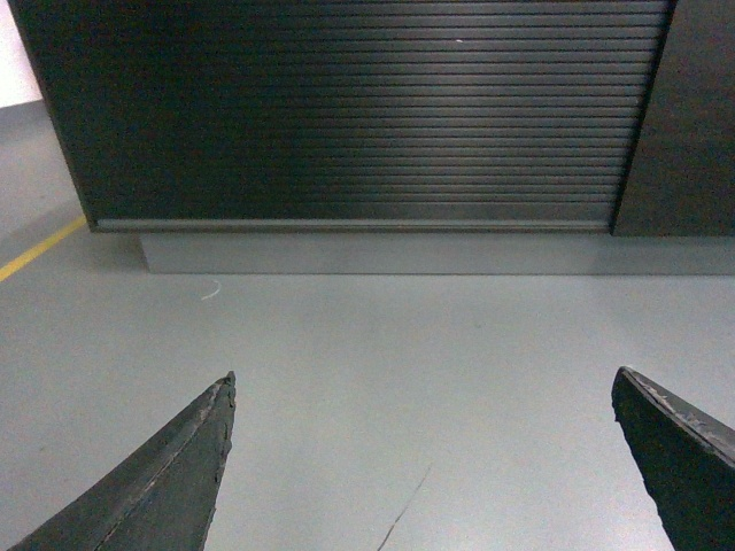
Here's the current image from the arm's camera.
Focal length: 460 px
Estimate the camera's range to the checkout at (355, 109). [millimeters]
1043

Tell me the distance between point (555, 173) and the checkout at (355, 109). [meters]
0.492

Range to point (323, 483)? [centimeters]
74.1

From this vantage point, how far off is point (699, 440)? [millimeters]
78

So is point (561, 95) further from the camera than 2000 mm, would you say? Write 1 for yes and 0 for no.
0

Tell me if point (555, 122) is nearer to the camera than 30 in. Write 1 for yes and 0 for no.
0

